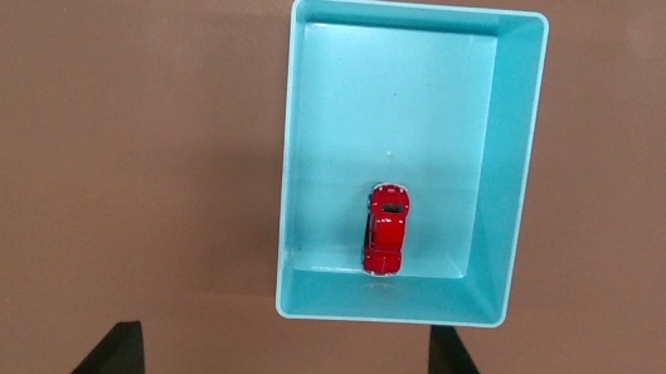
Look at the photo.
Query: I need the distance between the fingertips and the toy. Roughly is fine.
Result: Distance from the fingertips to the toy: 38 cm.
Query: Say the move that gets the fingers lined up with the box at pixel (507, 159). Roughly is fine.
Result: To line the gripper up with the box, it should move 21 cm right and 2 cm up.
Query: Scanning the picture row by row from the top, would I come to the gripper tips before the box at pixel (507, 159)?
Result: No.
